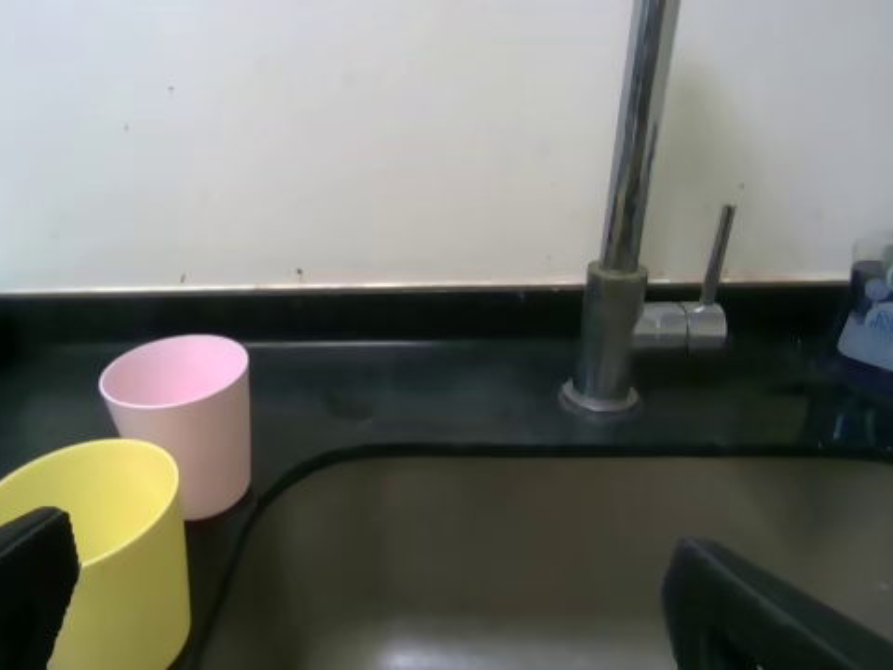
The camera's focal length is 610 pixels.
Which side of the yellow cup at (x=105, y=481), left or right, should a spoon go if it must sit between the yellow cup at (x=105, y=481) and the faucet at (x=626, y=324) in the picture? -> right
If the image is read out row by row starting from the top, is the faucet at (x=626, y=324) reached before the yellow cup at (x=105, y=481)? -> yes
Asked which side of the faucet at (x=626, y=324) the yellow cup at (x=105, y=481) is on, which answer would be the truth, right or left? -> left
